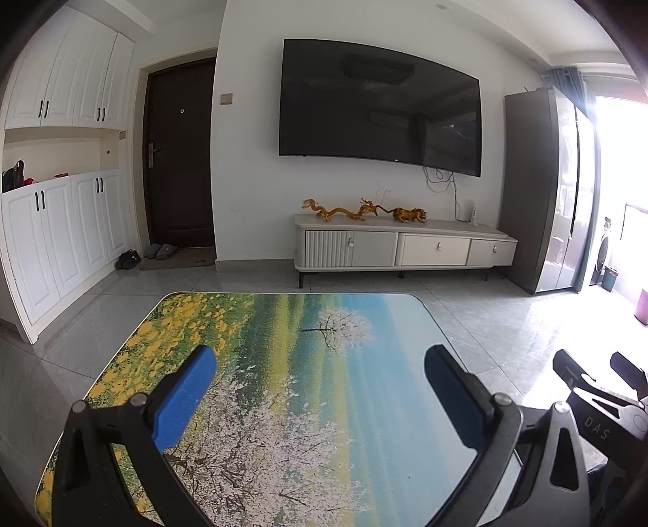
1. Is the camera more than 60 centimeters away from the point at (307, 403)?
No.
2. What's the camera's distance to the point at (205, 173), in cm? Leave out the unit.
201.4
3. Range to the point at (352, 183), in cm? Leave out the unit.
162.0
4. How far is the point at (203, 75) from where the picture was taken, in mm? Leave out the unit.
1625
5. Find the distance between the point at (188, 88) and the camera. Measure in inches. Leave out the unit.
65.6
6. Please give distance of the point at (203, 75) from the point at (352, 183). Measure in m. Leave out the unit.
1.858
